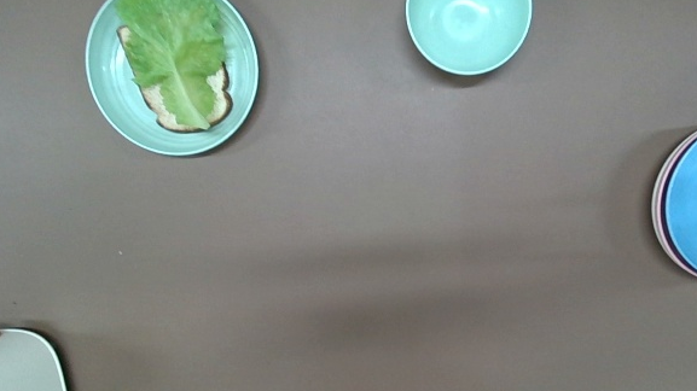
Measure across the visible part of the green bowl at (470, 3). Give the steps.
True size ≈ 13.7 cm
Edges: (406, 8), (532, 8)
Size in the image = 532 - 406 = 126 px
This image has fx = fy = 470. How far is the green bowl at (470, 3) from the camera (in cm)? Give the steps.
Distance = focal length × true size / size in the image = 470 × 13.7 / 126 = 51.1 cm
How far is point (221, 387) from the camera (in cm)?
62.5
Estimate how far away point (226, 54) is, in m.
0.549
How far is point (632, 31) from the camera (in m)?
0.547
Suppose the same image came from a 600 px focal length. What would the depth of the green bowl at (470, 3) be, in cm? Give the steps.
Distance = focal length × true size / size in the image = 600 × 13.7 / 126 = 65.2 cm
